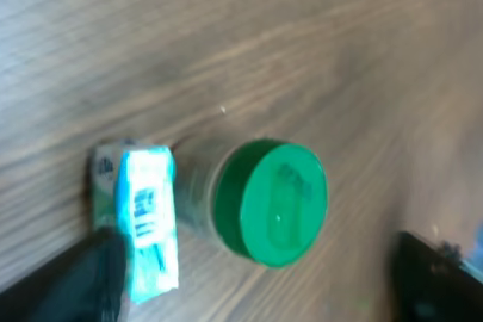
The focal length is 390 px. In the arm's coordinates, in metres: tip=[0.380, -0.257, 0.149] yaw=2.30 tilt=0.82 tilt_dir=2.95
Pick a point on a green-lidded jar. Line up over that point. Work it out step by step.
Green-lidded jar: pixel (270, 202)
Where the gripper would land: (73, 170)
Gap right in the image ≈ 0.071 m
Gap up in the image ≈ -0.012 m
Image right, in the arm's axes = (cos(yaw), sin(yaw)) = (cos(2.30), sin(2.30)) = (-0.666, 0.746)
Image up, in the arm's axes = (-sin(yaw), cos(yaw)) = (-0.746, -0.666)
Move = gap right * image right + gap up * image up = 0.071 * (-0.666, 0.746) + (-0.012) * (-0.746, -0.666) = (-0.038, 0.061) m
Target = tip + move = (0.380, -0.257) + (-0.038, 0.061) = (0.342, -0.196) m
Distance to move = sqrt((-0.038)^2 + 0.061^2) = 0.072 m
Lined up before moving (within 0.02 m)? 0.072 >= 0.02, so no
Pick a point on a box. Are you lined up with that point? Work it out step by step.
Box: pixel (146, 214)
Where the gripper would land: (73, 170)
Gap right in the image ≈ 0.020 m
Gap up in the image ≈ -0.017 m
Image right, in the arm's axes = (cos(yaw), sin(yaw)) = (cos(2.30), sin(2.30)) = (-0.666, 0.746)
Image up, in the arm's axes = (-sin(yaw), cos(yaw)) = (-0.746, -0.666)
Move = gap right * image right + gap up * image up = 0.020 * (-0.666, 0.746) + (-0.017) * (-0.746, -0.666) = (-0.001, 0.026) m
Target = tip + move = (0.380, -0.257) + (-0.001, 0.026) = (0.379, -0.231) m
Distance to move = sqrt((-0.001)^2 + 0.026^2) = 0.026 m
Lined up (within 0.02 m)? 0.026 >= 0.02, so no
